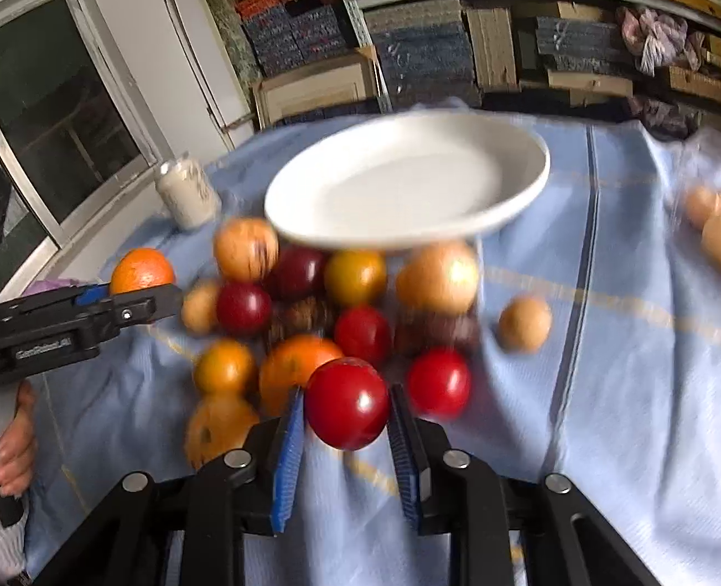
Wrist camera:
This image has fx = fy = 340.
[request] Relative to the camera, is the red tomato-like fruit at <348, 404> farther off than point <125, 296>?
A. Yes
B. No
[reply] B. No
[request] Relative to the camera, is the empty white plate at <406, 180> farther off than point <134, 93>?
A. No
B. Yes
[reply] A. No
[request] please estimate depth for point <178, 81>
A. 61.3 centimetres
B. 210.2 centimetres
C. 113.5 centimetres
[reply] C. 113.5 centimetres
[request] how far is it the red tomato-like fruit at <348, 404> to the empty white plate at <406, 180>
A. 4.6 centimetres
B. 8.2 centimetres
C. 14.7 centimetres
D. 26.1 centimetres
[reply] D. 26.1 centimetres
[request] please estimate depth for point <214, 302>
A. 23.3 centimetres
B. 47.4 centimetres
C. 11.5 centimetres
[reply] A. 23.3 centimetres
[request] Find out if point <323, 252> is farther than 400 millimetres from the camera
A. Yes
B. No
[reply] B. No
